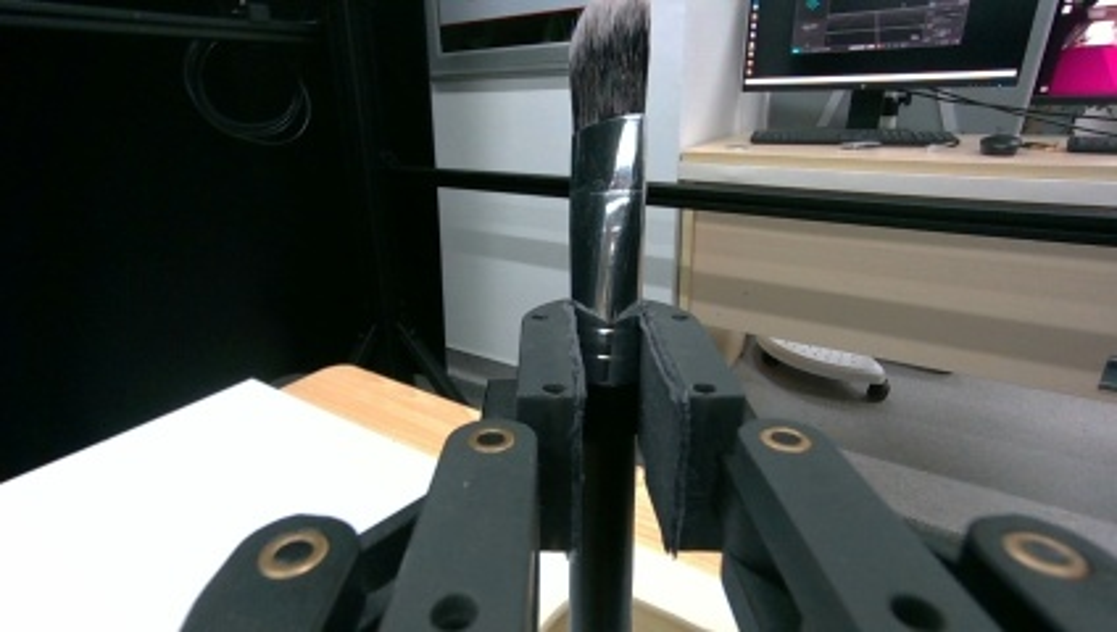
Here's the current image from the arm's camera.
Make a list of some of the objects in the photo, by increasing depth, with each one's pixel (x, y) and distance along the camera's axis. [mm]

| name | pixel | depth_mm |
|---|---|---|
| wooden desk | [383, 406] | 543 |
| wooden desk | [1036, 314] | 1034 |
| black computer mouse | [997, 143] | 1082 |
| black keyboard | [897, 138] | 1299 |
| computer monitor | [868, 48] | 1357 |
| black cable | [291, 125] | 1388 |

